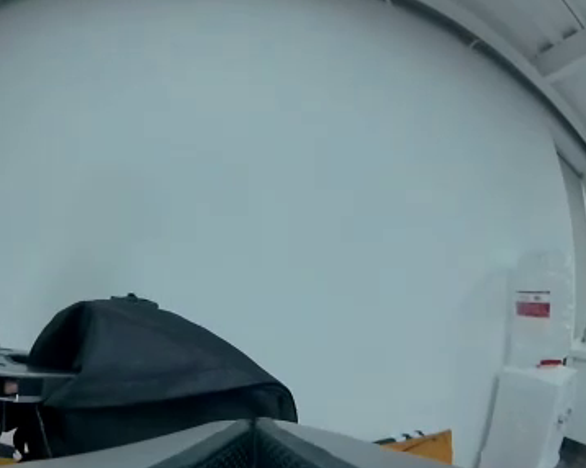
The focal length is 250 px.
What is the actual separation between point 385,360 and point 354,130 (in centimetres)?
82.4

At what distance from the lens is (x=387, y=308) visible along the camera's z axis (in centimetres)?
80.0

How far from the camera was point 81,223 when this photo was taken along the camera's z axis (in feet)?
1.915

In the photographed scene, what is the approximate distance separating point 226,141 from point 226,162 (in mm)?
77

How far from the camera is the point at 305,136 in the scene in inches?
33.89

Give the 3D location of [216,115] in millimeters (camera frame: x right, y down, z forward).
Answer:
(-236, -400, 790)

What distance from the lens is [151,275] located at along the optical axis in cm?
60.9

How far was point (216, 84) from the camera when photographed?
32.34 inches

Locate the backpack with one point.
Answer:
(143, 369)

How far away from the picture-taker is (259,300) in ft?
2.237

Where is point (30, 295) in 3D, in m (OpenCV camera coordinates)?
(-0.776, 0.135, 0.479)

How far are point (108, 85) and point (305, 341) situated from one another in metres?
1.102

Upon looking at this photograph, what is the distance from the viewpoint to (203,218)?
694 millimetres

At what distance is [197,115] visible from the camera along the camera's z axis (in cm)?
77.1

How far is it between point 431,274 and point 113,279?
3.505ft

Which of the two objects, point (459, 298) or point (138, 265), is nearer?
point (138, 265)

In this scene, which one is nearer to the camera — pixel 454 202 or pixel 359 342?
pixel 359 342

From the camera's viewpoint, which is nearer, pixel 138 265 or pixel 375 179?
pixel 138 265
